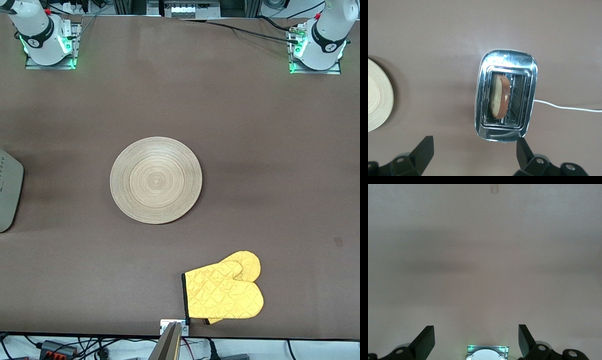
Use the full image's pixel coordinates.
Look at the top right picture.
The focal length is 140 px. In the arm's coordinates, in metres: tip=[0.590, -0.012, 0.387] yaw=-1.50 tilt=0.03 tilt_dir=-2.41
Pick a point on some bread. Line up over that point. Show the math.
Bread: at (498, 96)
Going straight down, the gripper lands at: (479, 100)
Offset right in the image ≈ 0.046 m
Offset up in the image ≈ 0.017 m
Image right, in the arm's axes = (cos(yaw), sin(yaw)) = (cos(-1.50), sin(-1.50)) = (0.071, -0.997)
Image up, in the arm's axes = (-sin(yaw), cos(yaw)) = (0.997, 0.071)
Move = offset right · image right + offset up · image up = 0.046 · (0.071, -0.997) + 0.017 · (0.997, 0.071) = (0.020, -0.045) m
New position = tip + move = (0.590, -0.012) + (0.020, -0.045) = (0.610, -0.057) m
Distance to move = √(0.020² + (-0.045)²) = 0.049 m
Lined up before the move (within 0.02 m)? 0.049 ≥ 0.02, so no
